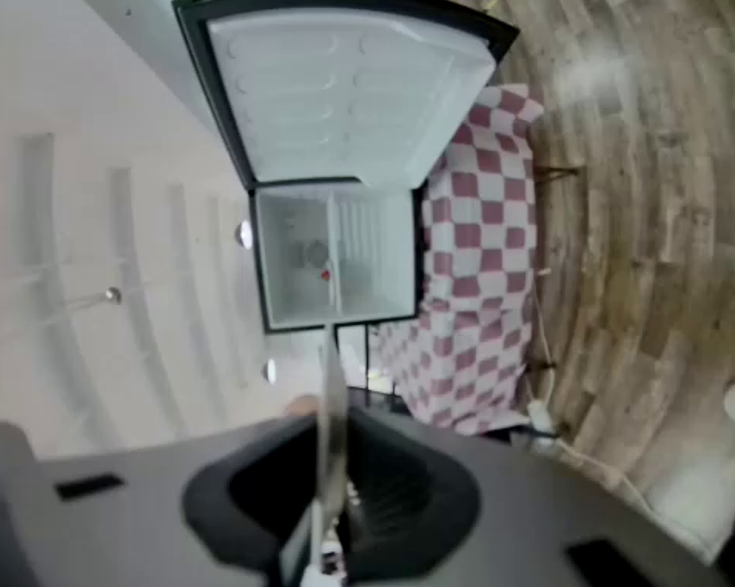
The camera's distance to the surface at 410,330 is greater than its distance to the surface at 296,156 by 15.9 inches.
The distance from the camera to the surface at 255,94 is 10.6 inches.
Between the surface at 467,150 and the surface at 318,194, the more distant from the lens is the surface at 318,194.
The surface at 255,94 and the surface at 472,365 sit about 32.9 inches from each other.
